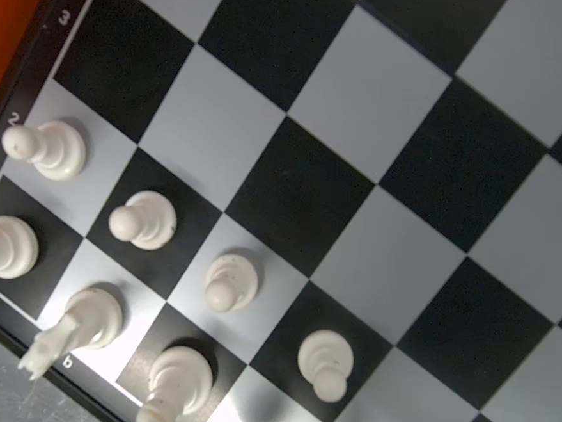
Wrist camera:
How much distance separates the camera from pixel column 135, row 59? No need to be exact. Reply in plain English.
The depth is 13 centimetres.
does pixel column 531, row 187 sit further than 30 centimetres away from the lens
no
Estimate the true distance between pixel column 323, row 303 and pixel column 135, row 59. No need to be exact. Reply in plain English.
Somewhere around 9 centimetres.
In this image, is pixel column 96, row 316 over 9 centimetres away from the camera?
yes
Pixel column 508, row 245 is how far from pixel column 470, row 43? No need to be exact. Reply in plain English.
Around 5 centimetres, point to point.
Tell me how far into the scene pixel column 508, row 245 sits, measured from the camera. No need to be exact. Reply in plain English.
It's about 13 centimetres away.
